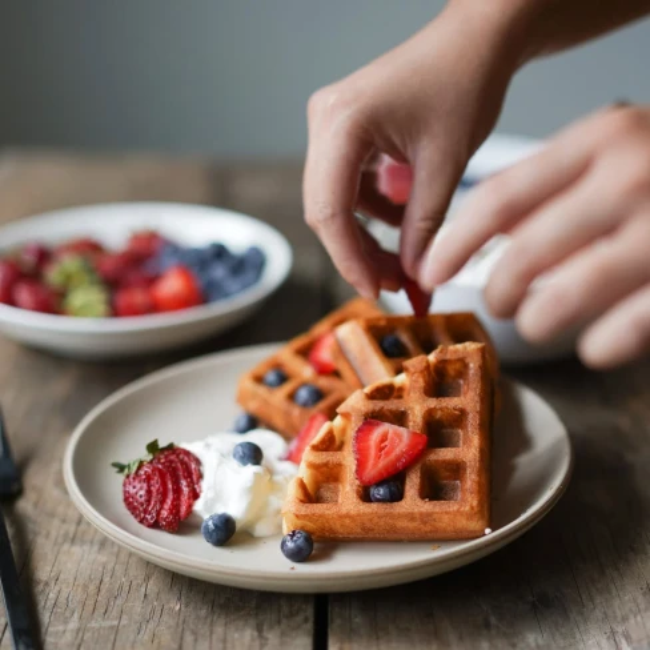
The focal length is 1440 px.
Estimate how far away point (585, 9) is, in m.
0.709
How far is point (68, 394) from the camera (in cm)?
79.8
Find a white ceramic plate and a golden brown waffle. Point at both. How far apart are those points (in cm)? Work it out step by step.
White ceramic plate: pixel (264, 561), depth ≈ 60.2 cm
Golden brown waffle: pixel (429, 481), depth ≈ 62.8 cm
Gap across the image ≈ 7.7 cm
Depth gap = 62.8 - 60.2 = 2.6 cm
Total distance = sqrt(gap across the image^2 + depth gap^2) = sqrt(7.7^2 + 2.6^2) = 8.1 cm
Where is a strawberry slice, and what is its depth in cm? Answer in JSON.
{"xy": [161, 485], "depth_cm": 63.3}
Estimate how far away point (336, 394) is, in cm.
71.9
